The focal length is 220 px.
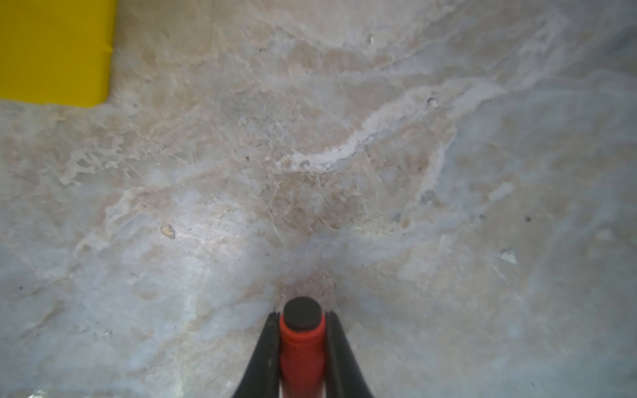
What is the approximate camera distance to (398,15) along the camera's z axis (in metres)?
0.08

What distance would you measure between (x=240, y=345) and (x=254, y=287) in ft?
0.10

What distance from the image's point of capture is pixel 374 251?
0.10 meters

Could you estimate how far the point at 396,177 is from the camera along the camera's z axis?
0.305 feet

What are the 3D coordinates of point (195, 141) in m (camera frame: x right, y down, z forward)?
(-0.043, -0.021, 0.089)

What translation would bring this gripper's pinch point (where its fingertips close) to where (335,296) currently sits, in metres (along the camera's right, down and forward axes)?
(0.016, -0.008, 0.010)

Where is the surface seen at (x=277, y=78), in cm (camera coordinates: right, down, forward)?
(-1.0, -4.3, 8.5)

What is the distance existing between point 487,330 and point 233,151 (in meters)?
0.14

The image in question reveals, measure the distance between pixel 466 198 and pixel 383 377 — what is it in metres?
0.09

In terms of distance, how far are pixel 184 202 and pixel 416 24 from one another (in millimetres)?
111

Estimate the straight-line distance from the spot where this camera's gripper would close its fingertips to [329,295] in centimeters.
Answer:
1.8

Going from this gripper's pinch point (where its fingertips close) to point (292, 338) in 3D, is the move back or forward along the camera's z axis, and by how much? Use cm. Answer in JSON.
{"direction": "back", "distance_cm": 1.9}

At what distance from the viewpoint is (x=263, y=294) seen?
0.338 ft

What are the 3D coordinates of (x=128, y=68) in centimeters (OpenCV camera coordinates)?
(-6.5, -4.5, 8.3)

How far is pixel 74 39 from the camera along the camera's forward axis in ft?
0.22

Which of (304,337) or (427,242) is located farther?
(427,242)

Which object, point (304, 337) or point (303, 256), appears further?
point (303, 256)

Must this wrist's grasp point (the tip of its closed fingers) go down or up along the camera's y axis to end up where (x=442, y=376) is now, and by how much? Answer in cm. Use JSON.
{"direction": "down", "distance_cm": 3.4}

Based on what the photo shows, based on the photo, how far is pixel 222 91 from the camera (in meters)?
0.09

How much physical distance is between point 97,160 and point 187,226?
42 mm

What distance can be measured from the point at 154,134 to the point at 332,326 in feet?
0.31

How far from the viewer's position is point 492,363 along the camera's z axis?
0.365ft

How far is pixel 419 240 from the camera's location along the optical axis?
0.324 ft

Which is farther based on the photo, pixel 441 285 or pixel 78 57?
pixel 441 285

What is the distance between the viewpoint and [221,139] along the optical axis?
0.09m
